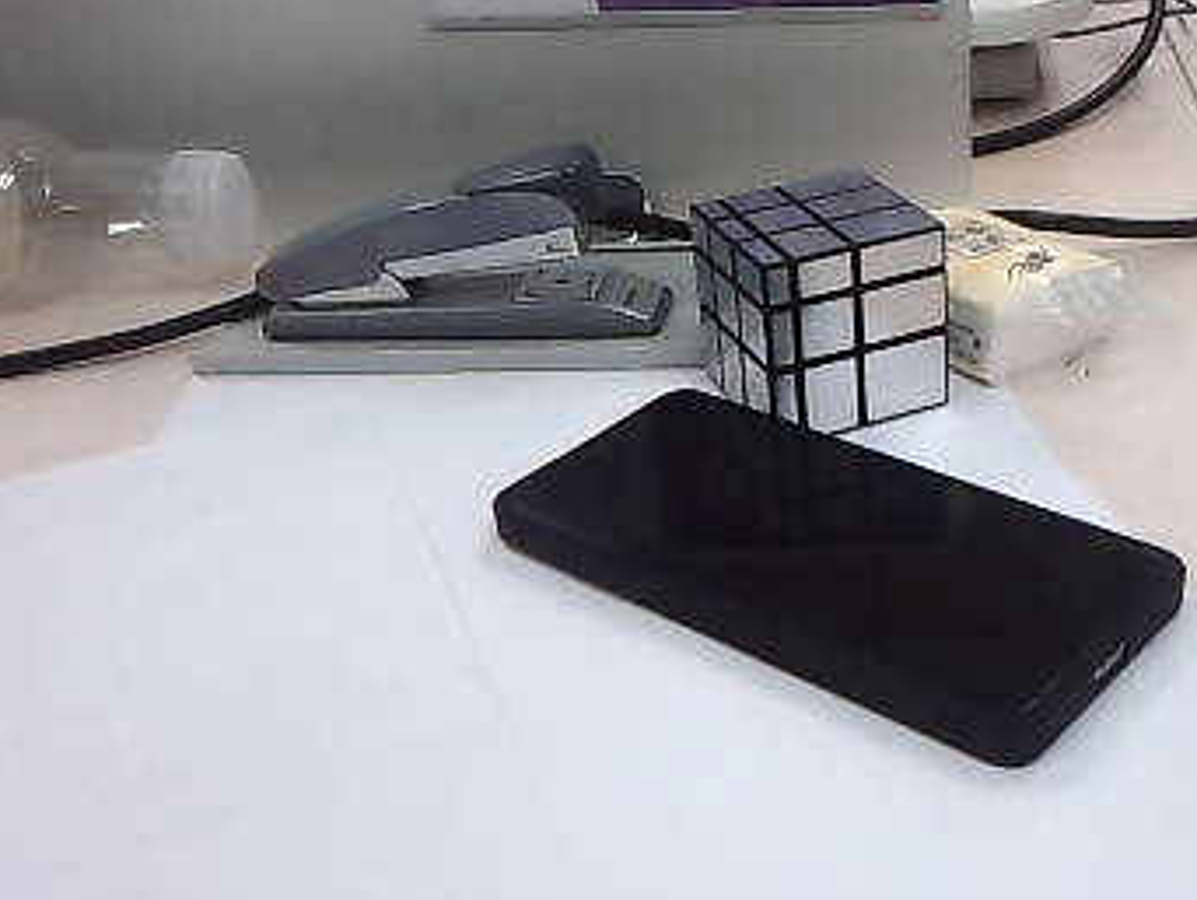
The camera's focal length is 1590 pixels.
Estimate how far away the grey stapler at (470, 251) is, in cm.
51.6
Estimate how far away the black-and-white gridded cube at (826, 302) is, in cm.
48.0
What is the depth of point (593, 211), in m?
0.51
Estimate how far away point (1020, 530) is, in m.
0.39
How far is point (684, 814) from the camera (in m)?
0.33
